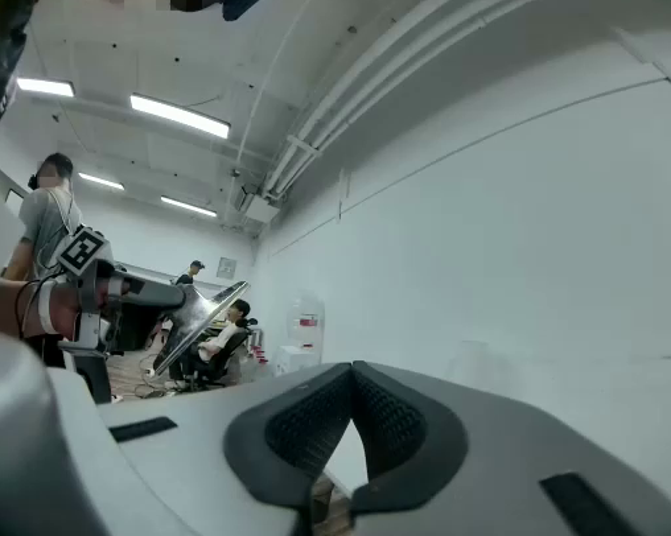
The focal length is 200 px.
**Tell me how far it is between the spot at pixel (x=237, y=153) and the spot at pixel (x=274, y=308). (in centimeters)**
277.9 cm

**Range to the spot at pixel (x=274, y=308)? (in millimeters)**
3215 mm

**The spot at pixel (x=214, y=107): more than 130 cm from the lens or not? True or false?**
True

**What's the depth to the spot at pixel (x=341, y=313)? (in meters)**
1.579 m

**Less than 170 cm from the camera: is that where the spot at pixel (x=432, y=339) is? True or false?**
True

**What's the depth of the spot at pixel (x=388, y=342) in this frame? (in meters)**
1.097 m

